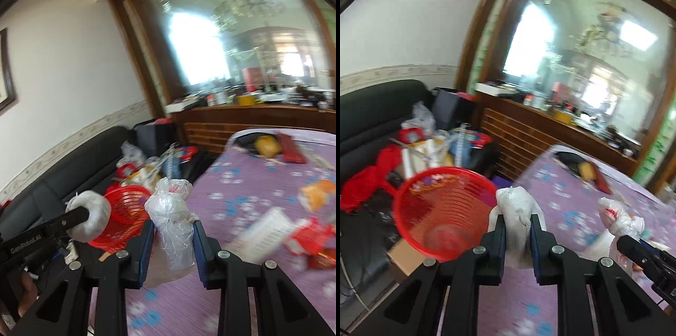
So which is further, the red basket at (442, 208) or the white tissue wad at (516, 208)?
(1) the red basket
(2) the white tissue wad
1
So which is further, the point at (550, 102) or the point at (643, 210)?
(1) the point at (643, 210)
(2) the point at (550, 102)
2
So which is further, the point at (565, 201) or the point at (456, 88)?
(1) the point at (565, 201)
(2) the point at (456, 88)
2
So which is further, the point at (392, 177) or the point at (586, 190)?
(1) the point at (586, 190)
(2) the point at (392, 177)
2
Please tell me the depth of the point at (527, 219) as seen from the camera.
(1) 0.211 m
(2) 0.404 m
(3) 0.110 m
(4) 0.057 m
3
